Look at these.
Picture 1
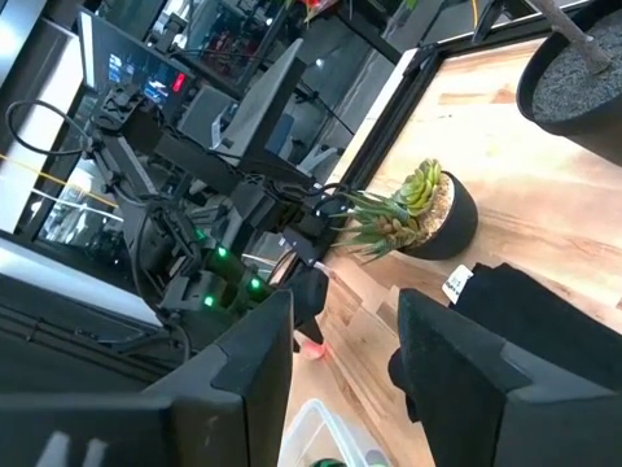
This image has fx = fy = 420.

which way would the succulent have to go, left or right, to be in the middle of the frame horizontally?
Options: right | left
left

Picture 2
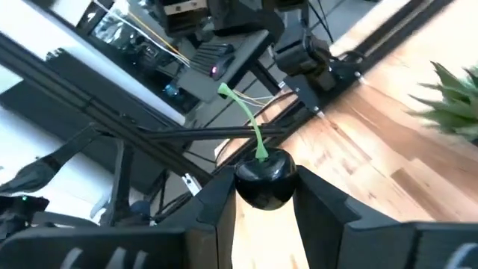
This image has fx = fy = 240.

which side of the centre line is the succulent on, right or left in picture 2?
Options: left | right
right

